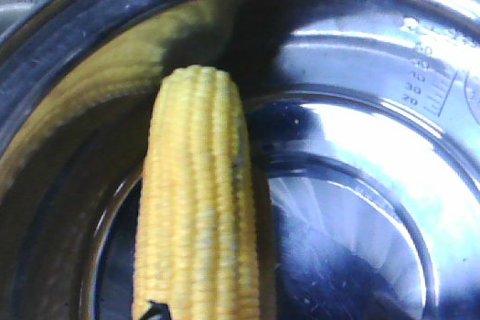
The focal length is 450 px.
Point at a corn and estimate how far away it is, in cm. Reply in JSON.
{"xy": [196, 246], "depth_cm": 15.0}
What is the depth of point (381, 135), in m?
0.20
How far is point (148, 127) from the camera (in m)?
0.19
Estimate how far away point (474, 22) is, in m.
0.14
